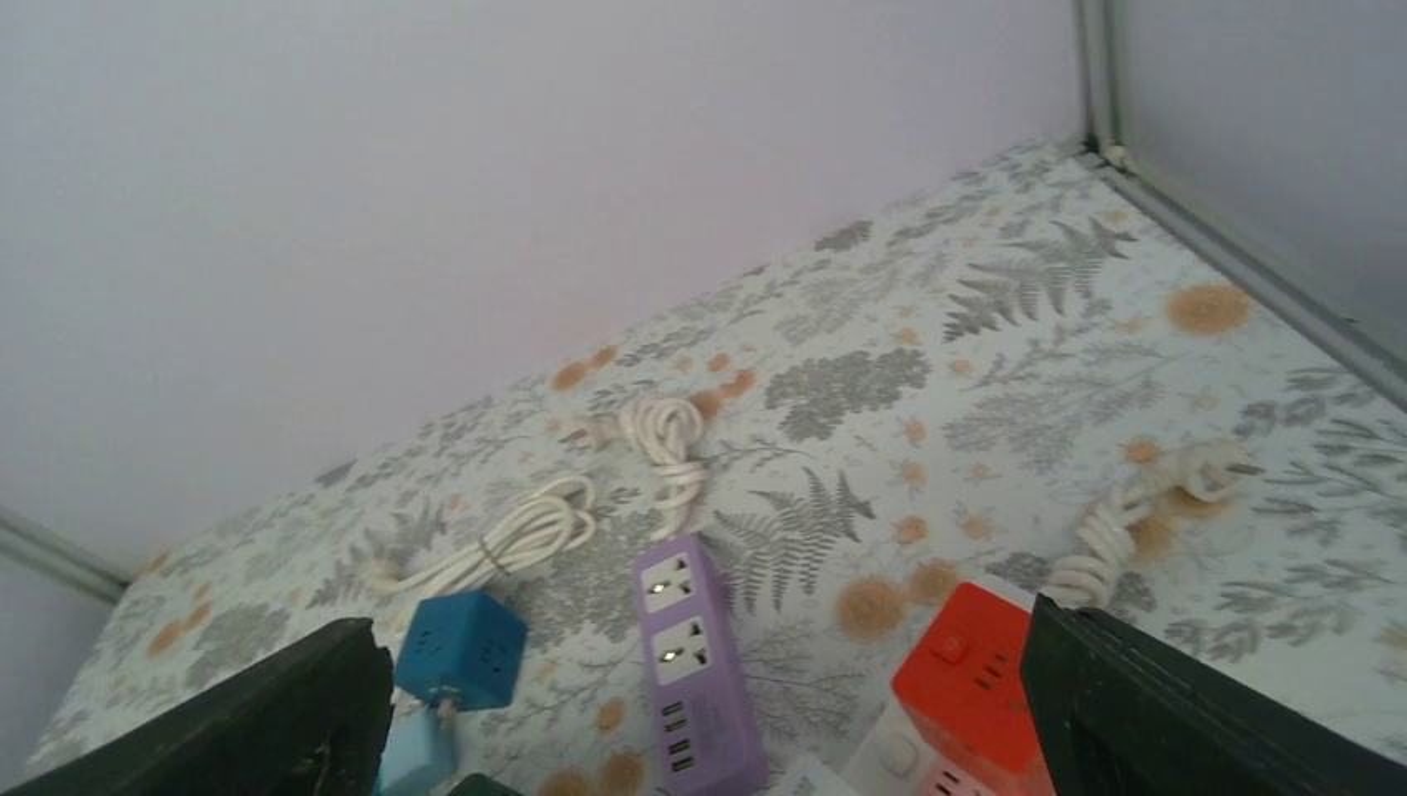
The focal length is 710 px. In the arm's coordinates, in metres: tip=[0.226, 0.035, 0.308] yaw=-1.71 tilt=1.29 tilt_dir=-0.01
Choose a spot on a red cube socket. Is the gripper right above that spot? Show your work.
Red cube socket: pixel (959, 692)
Going straight down, the gripper lands: below the picture
Gap right in the picture: about 0.011 m
Gap up in the picture: about 0.083 m
Picture right, in the arm's axes = (cos(yaw), sin(yaw)) = (cos(-1.71), sin(-1.71)) = (-0.139, -0.990)
Picture up, in the arm's axes = (-sin(yaw), cos(yaw)) = (0.990, -0.139)
Move = gap right * picture right + gap up * picture up = 0.011 * (-0.139, -0.990) + 0.083 * (0.990, -0.139) = (0.081, -0.022) m
Goal = tip + move = (0.226, 0.035) + (0.081, -0.022) = (0.307, 0.013) m
Distance to move = sqrt(0.081^2 + (-0.022)^2) = 0.084 m
Lined up (within 0.02 m)? 0.084 >= 0.02, so no
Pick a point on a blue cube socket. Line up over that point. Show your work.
Blue cube socket: pixel (467, 637)
Going straight down, the gripper lands: below the picture
Gap right in the picture: about -0.286 m
Gap up in the picture: about 0.185 m
Picture right, in the arm's axes = (cos(yaw), sin(yaw)) = (cos(-1.71), sin(-1.71)) = (-0.139, -0.990)
Picture up, in the arm's axes = (-sin(yaw), cos(yaw)) = (0.990, -0.139)
Move = gap right * picture right + gap up * picture up = -0.286 * (-0.139, -0.990) + 0.185 * (0.990, -0.139) = (0.223, 0.257) m
Goal = tip + move = (0.226, 0.035) + (0.223, 0.257) = (0.449, 0.292) m
Distance to move = sqrt(0.223^2 + 0.257^2) = 0.340 m
Already lined up (within 0.02 m)? 0.340 >= 0.02, so no
